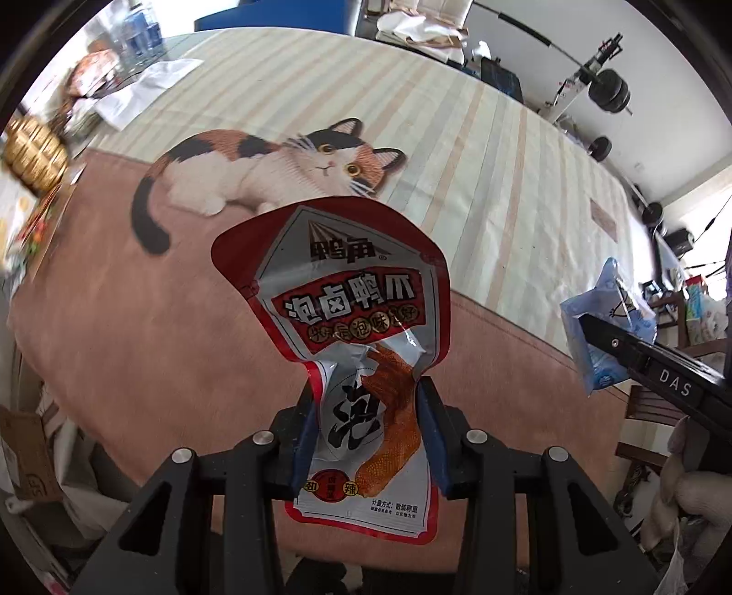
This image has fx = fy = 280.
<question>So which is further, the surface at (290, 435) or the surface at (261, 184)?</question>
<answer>The surface at (261, 184).</answer>
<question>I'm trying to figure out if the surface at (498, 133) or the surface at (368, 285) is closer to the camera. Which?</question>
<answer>The surface at (368, 285).</answer>
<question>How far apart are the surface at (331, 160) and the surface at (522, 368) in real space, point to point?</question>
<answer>Roughly 33.0 centimeters.</answer>
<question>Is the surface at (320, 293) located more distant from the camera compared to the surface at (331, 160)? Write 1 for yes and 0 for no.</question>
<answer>0</answer>
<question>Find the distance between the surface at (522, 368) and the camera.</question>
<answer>Roughly 28.1 centimeters.</answer>
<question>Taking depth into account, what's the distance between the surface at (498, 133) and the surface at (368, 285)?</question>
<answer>Roughly 45.7 centimeters.</answer>
